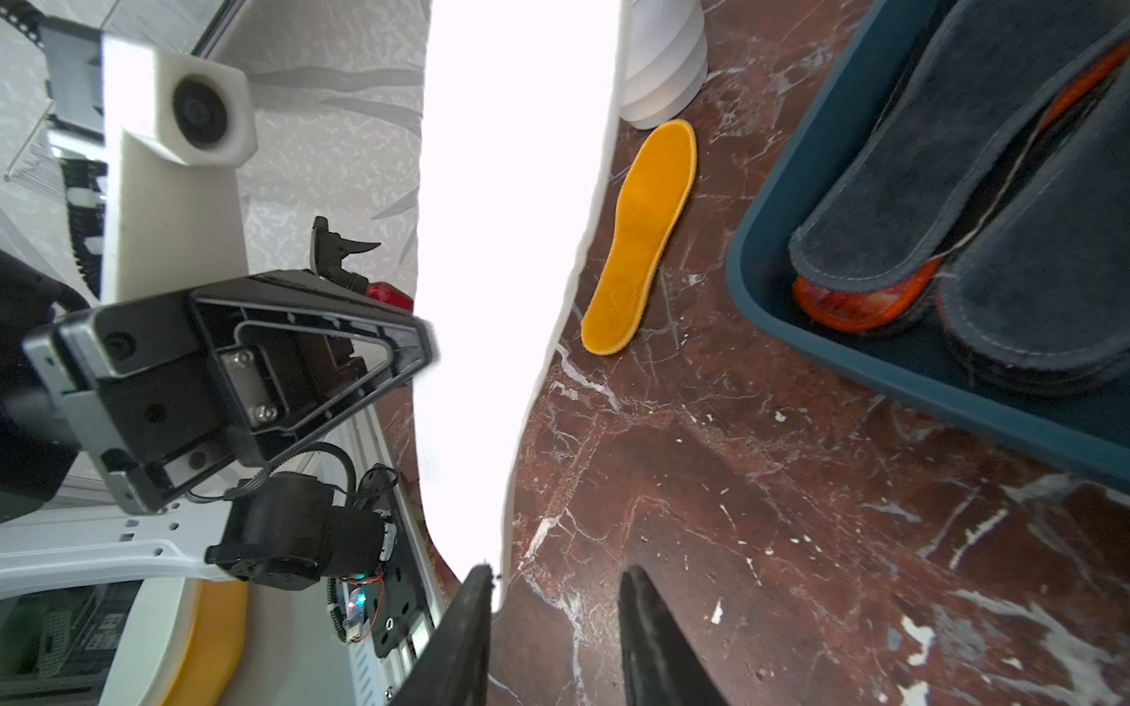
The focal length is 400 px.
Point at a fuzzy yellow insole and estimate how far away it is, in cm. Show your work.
Position in the image: (661, 175)
Endpoints: (593, 353), (682, 120)
Apparent size = sqrt((682 - 593)**2 + (353 - 120)**2) = 249 px
Real size ~ 23.5 cm
Depth = focal length * real size / apparent size = 400 * 23.5 / 249 = 37.8 cm
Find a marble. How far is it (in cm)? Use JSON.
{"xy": [873, 560], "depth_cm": 19.3}
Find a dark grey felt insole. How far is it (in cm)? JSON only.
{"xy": [1006, 52], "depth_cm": 20.2}
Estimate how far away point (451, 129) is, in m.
0.112
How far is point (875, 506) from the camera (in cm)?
20.0
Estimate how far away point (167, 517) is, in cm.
32.5
